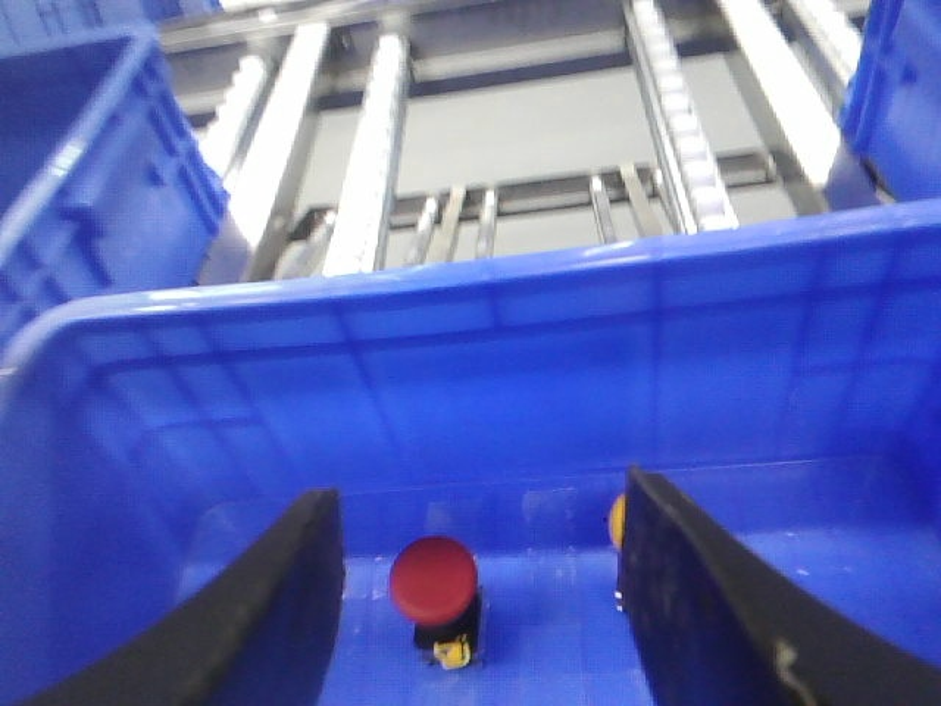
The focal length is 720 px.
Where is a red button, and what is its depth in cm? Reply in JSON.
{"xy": [433, 580], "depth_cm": 30.6}
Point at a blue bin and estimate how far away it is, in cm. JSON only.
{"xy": [890, 116], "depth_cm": 49.9}
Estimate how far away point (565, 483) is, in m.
0.402
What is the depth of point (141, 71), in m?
0.523
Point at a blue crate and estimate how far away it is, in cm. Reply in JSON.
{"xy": [112, 205], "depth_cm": 46.7}
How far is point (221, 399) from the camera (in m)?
0.362
